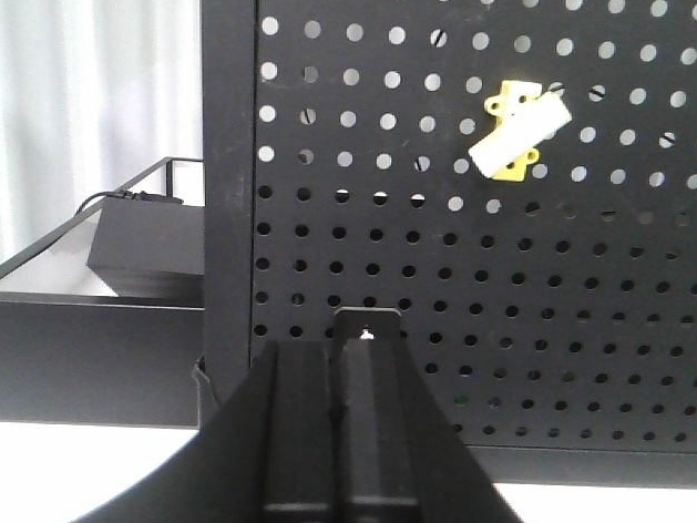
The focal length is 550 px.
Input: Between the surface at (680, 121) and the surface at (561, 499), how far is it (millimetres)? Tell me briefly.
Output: Approximately 184 millimeters.
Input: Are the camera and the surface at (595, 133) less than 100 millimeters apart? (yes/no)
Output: no
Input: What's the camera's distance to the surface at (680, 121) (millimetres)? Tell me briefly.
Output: 218 millimeters, roughly.
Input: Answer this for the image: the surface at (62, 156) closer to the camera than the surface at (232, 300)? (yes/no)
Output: no
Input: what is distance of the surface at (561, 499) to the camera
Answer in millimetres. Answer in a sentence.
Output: Its depth is about 278 millimeters.
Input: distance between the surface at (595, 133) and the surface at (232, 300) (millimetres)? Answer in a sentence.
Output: The distance is about 165 millimeters.
